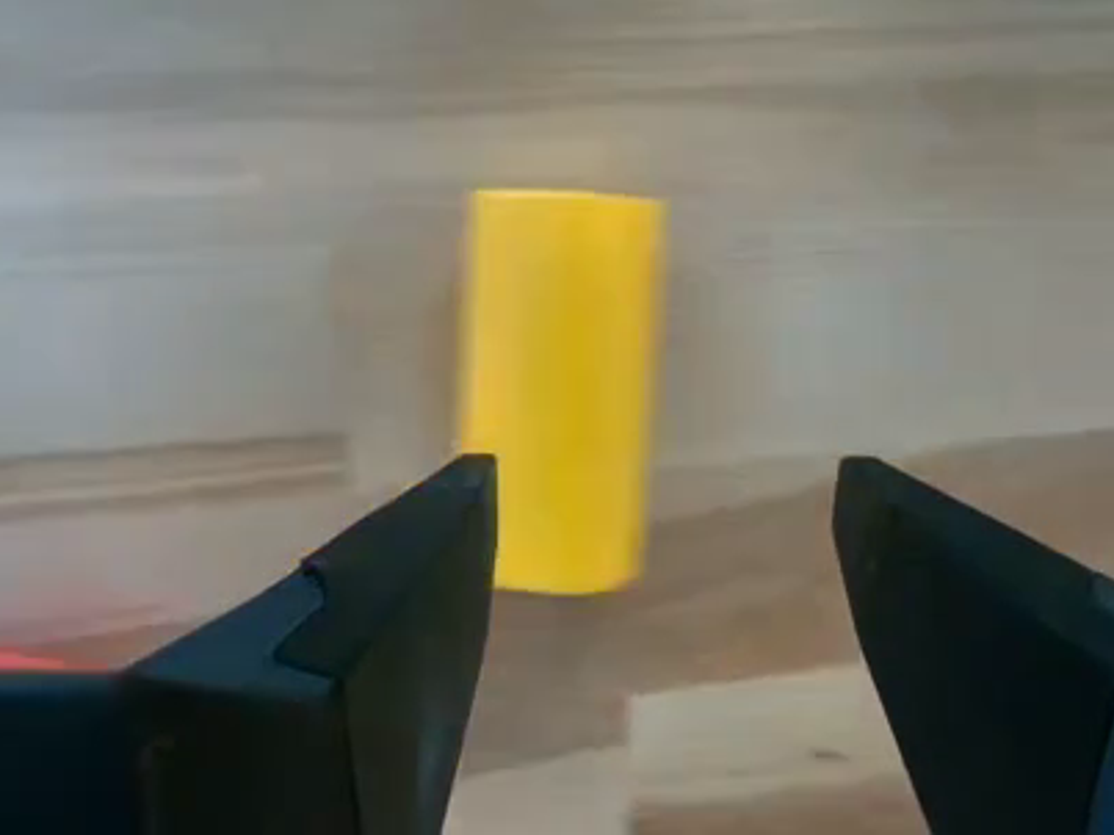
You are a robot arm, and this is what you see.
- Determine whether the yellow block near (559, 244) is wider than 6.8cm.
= No.
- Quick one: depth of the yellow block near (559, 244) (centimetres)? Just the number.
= 13.2
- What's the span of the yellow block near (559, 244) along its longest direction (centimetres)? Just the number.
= 6.0
